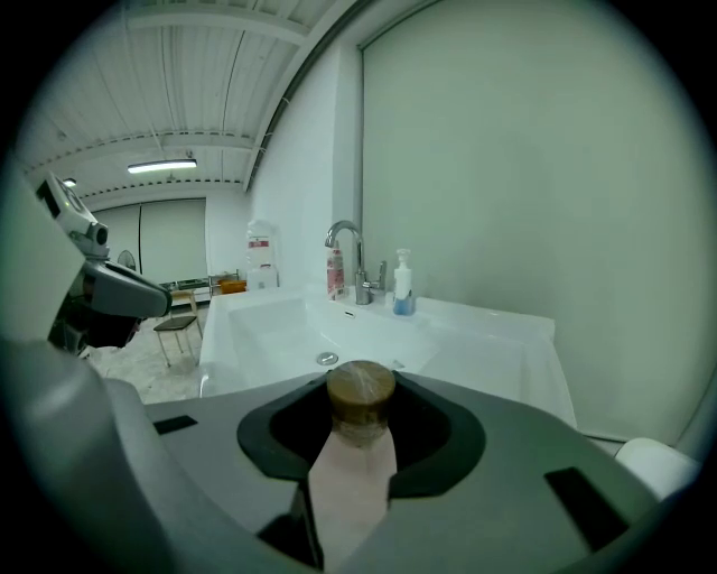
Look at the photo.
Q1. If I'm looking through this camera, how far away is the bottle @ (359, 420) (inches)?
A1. About 2.8 in

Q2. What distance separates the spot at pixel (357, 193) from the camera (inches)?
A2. About 30.6 in

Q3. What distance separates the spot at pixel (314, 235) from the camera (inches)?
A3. About 34.3 in

